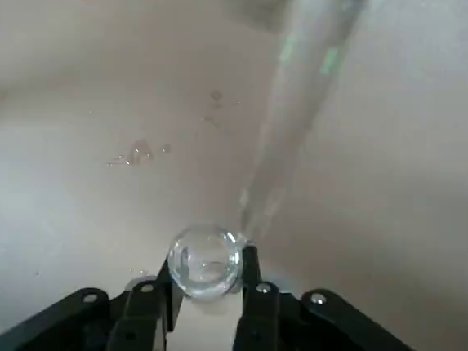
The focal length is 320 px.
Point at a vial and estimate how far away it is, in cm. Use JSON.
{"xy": [206, 256], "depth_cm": 12.1}
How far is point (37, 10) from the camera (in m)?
0.369
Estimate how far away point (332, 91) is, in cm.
31.5
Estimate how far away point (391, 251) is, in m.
0.295
